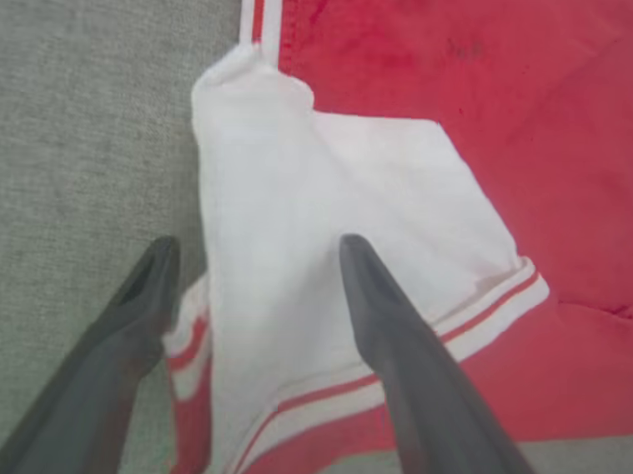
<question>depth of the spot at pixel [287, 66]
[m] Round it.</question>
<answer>Roughly 0.15 meters.</answer>
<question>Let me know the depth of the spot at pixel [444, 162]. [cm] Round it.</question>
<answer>Roughly 16 centimeters.</answer>
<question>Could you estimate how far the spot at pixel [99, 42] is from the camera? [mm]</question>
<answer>Roughly 126 millimeters.</answer>
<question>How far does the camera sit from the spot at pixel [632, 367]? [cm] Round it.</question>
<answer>Roughly 21 centimeters.</answer>
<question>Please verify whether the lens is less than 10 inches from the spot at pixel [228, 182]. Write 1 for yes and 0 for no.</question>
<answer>1</answer>
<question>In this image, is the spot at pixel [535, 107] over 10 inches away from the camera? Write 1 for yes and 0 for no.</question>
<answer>0</answer>
